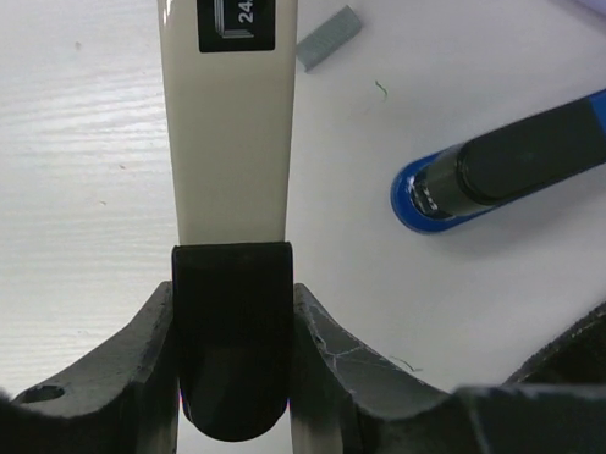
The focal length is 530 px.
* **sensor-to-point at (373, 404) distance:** 68 millimeters
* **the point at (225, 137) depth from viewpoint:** 103 millimeters
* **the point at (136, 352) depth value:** 90 millimeters
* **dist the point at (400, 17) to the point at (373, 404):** 247 millimeters
